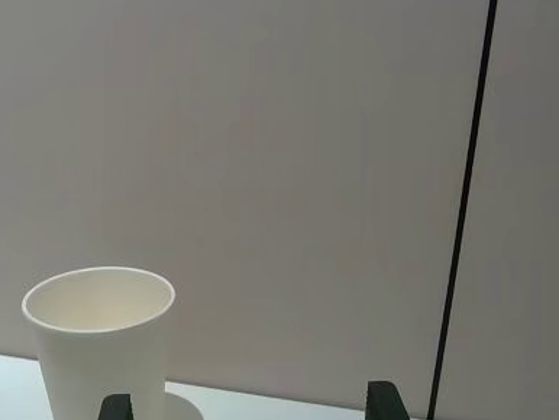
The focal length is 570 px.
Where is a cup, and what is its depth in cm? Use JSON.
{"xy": [100, 359], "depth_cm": 31.7}
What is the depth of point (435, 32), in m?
0.333
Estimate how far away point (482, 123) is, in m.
0.342
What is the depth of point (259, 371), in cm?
43.4
